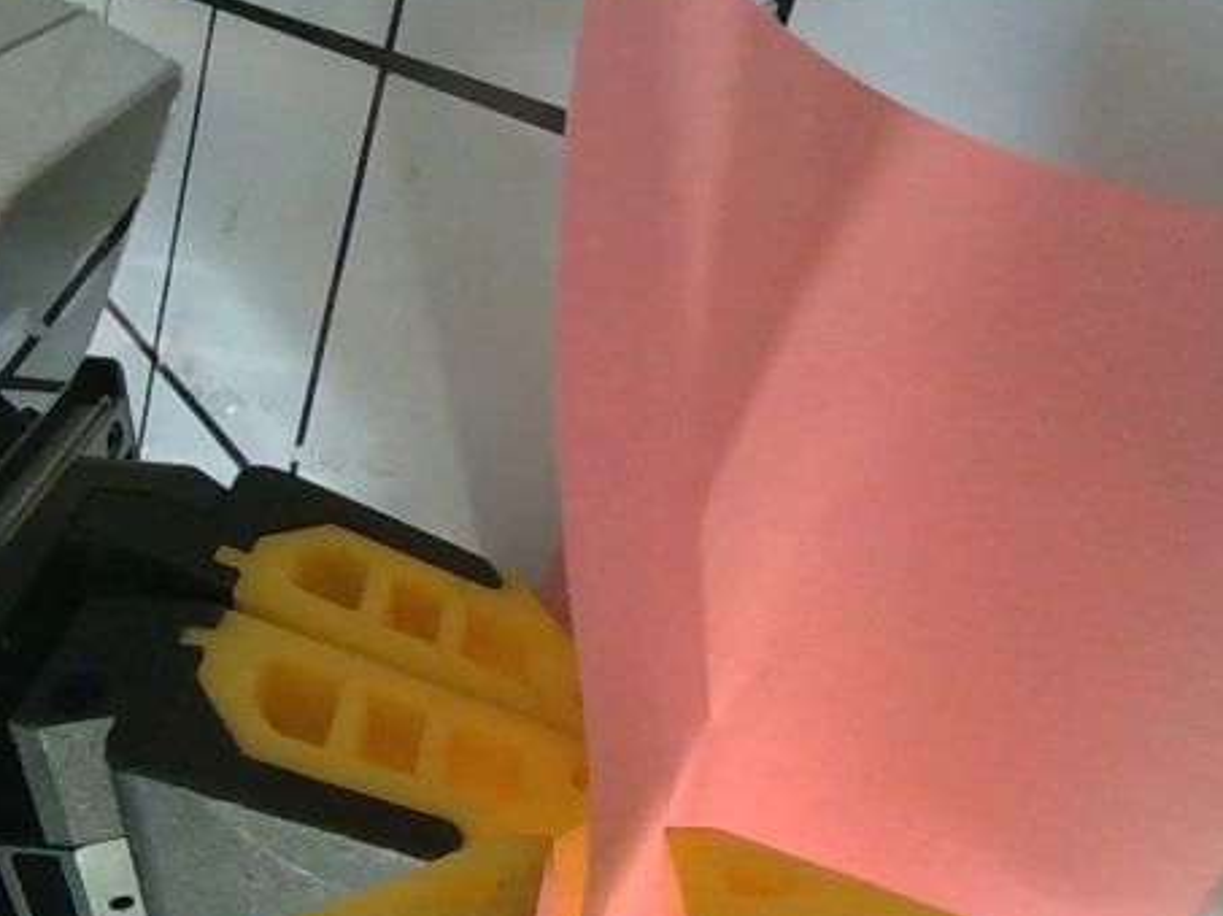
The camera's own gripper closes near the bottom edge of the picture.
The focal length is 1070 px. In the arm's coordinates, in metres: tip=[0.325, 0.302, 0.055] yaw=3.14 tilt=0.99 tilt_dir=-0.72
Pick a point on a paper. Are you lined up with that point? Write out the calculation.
Paper: pixel (1005, 487)
Where the gripper would land if lowered vertically: (889, 820)
Error right in the picture ≈ 0.018 m
Error up in the picture ≈ 0.036 m
Picture right, in the arm's axes = (cos(yaw), sin(yaw)) = (cos(3.14), sin(3.14)) = (-1.000, 0.002)
Picture up, in the arm's axes = (-sin(yaw), cos(yaw)) = (-0.002, -1.000)
Move = error right × picture right + error up × picture up = 0.018 × (-1.000, 0.002) + 0.036 × (-0.002, -1.000) = (-0.018, -0.036) m
Target = tip + move = (0.325, 0.302) + (-0.018, -0.036) = (0.307, 0.266) m
Length of the move = √((-0.018)² + (-0.036)²) = 0.040 m
Lined up (within 0.02 m)? 0.040 ≥ 0.02, so no
